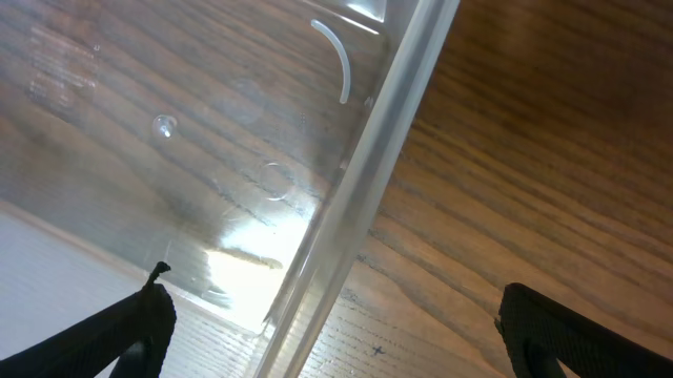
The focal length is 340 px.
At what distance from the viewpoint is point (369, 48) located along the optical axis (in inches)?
5.90

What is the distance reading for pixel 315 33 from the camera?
0.498 ft

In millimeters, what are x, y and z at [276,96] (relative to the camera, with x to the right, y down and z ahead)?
(-27, -43, 159)

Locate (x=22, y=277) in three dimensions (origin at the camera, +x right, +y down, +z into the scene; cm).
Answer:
(-17.9, 5.2, 19.5)

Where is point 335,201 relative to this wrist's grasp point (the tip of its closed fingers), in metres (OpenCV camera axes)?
(0.001, -0.028, 0.068)

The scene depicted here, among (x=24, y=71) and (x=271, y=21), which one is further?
(x=24, y=71)

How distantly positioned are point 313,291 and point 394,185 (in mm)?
67

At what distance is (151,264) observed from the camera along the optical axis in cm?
18.2

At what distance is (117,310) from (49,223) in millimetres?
156

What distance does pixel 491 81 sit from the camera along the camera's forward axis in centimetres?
14.5

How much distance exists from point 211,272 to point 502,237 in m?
0.144

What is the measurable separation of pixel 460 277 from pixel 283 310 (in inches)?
3.52

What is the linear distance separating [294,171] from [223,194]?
0.039 meters

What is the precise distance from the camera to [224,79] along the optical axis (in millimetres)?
161

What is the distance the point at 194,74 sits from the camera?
162mm

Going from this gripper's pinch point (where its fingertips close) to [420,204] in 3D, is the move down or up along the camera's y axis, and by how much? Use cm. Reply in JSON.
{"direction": "up", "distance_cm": 2.7}

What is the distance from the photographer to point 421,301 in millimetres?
166

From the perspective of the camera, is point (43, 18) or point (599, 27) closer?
point (599, 27)

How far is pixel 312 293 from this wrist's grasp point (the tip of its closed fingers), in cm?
8.0

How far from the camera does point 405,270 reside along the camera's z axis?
6.47 inches

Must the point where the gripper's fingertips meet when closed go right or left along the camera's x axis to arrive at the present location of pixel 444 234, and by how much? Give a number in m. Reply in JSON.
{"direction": "right", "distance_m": 0.052}

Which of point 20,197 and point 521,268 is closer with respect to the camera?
point 521,268

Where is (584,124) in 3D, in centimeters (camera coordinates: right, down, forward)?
(10.6, -2.7, 14.3)

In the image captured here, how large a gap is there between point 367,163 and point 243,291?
0.092 m

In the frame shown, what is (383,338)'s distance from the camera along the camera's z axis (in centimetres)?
17.1
